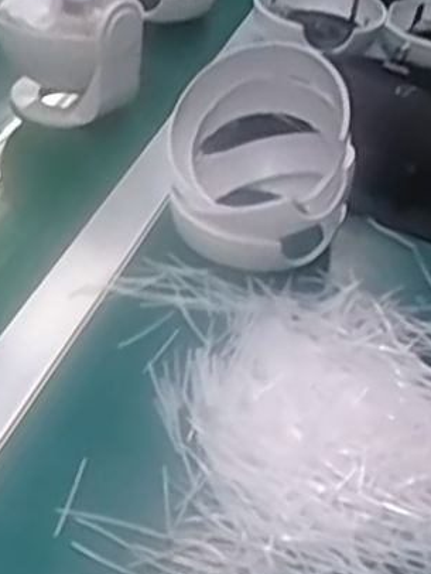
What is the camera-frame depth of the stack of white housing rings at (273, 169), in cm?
63.8
